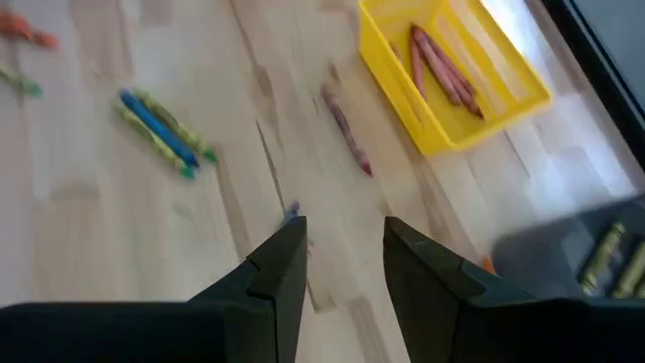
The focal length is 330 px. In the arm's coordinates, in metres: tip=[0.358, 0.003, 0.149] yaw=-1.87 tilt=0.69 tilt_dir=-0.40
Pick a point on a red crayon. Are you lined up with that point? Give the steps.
Red crayon: pixel (326, 91)
Where the gripper would land, going straight down: (317, 267)
Gap right in the picture ~ 0.006 m
Gap up in the picture ~ 0.158 m
Picture right, in the arm's axes = (cos(yaw), sin(yaw)) = (cos(-1.87), sin(-1.87)) = (-0.295, -0.956)
Picture up, in the arm's axes = (-sin(yaw), cos(yaw)) = (0.956, -0.295)
Move = gap right * picture right + gap up * picture up = 0.006 * (-0.295, -0.956) + 0.158 * (0.956, -0.295) = (0.149, -0.052) m
Target = tip + move = (0.358, 0.003) + (0.149, -0.052) = (0.507, -0.049) m
Length of the move = sqrt(0.149**2 + (-0.052)**2) = 0.158 m
Lined up (within 0.02 m)? 0.158 >= 0.02, so no
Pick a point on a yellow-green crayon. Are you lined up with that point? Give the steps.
Yellow-green crayon: pixel (196, 142)
Where the gripper would land, going straight down: (317, 267)
Gap right in the picture ~ -0.102 m
Gap up in the picture ~ 0.098 m
Picture right, in the arm's axes = (cos(yaw), sin(yaw)) = (cos(-1.87), sin(-1.87)) = (-0.295, -0.956)
Picture up, in the arm's axes = (-sin(yaw), cos(yaw)) = (0.956, -0.295)
Move = gap right * picture right + gap up * picture up = -0.102 * (-0.295, -0.956) + 0.098 * (0.956, -0.295) = (0.124, 0.069) m
Target = tip + move = (0.358, 0.003) + (0.124, 0.069) = (0.482, 0.072) m
Length of the move = sqrt(0.124**2 + 0.069**2) = 0.142 m
Lined up (within 0.02 m)? 0.142 >= 0.02, so no
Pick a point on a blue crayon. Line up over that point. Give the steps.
Blue crayon: pixel (164, 134)
Where the gripper would land, going straight down: (317, 267)
Gap right in the picture ~ -0.127 m
Gap up in the picture ~ 0.102 m
Picture right, in the arm's axes = (cos(yaw), sin(yaw)) = (cos(-1.87), sin(-1.87)) = (-0.295, -0.956)
Picture up, in the arm's axes = (-sin(yaw), cos(yaw)) = (0.956, -0.295)
Move = gap right * picture right + gap up * picture up = -0.127 * (-0.295, -0.956) + 0.102 * (0.956, -0.295) = (0.135, 0.091) m
Target = tip + move = (0.358, 0.003) + (0.135, 0.091) = (0.493, 0.094) m
Length of the move = sqrt(0.135**2 + 0.091**2) = 0.163 m
Already lined up (within 0.02 m)? 0.163 >= 0.02, so no
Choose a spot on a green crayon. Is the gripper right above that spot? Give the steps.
Green crayon: pixel (21, 82)
Where the gripper would land, going straight down: (317, 267)
Gap right in the picture ~ -0.243 m
Gap up in the picture ~ 0.141 m
Picture right, in the arm's axes = (cos(yaw), sin(yaw)) = (cos(-1.87), sin(-1.87)) = (-0.295, -0.956)
Picture up, in the arm's axes = (-sin(yaw), cos(yaw)) = (0.956, -0.295)
Move = gap right * picture right + gap up * picture up = -0.243 * (-0.295, -0.956) + 0.141 * (0.956, -0.295) = (0.206, 0.191) m
Target = tip + move = (0.358, 0.003) + (0.206, 0.191) = (0.564, 0.194) m
Length of the move = sqrt(0.206**2 + 0.191**2) = 0.281 m
Lined up (within 0.02 m)? 0.281 >= 0.02, so no
